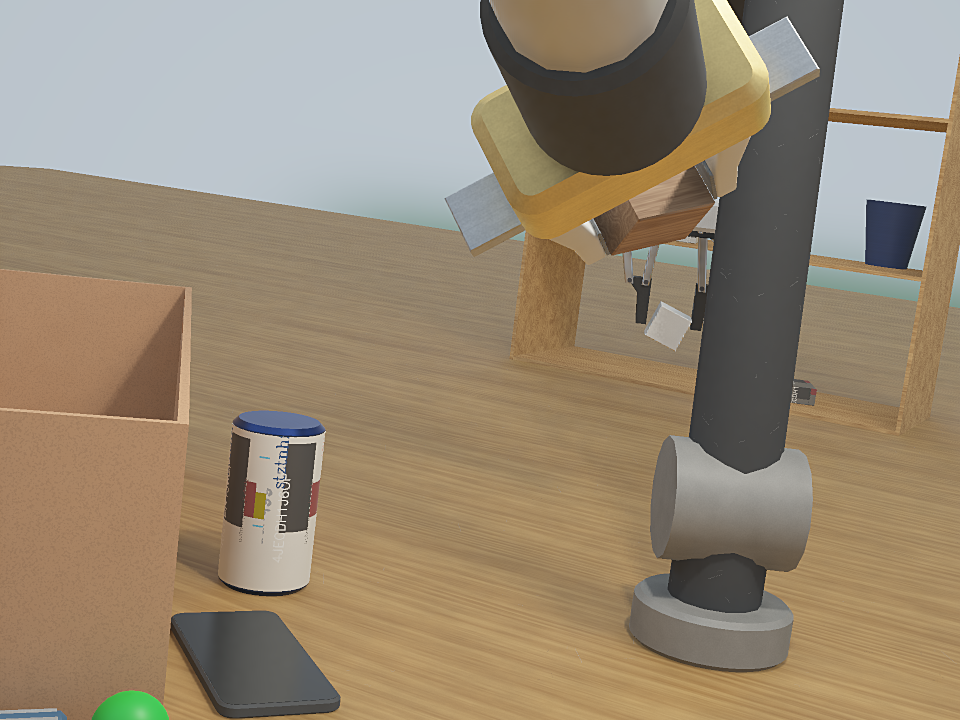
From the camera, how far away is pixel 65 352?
1.263 metres

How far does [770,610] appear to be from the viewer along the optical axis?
95.8 centimetres

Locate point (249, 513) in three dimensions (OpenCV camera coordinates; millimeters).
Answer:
(-161, 107, 951)

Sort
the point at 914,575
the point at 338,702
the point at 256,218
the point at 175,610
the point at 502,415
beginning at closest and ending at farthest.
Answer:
the point at 338,702
the point at 175,610
the point at 914,575
the point at 502,415
the point at 256,218

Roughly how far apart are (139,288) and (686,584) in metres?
0.603

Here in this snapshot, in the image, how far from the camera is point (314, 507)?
0.974m

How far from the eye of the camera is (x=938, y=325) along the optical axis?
210.2 cm

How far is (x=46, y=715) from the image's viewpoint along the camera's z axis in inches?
27.01

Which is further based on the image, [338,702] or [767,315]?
[767,315]

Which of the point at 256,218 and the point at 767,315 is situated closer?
the point at 767,315

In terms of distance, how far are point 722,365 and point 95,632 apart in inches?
17.71

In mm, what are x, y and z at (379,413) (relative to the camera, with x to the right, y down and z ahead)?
(-123, 65, 1666)

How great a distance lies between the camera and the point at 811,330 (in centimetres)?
336.1

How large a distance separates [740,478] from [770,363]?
3.18 inches

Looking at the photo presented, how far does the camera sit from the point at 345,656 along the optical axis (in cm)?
87.0

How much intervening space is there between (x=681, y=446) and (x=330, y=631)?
0.270m

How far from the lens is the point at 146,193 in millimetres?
5717
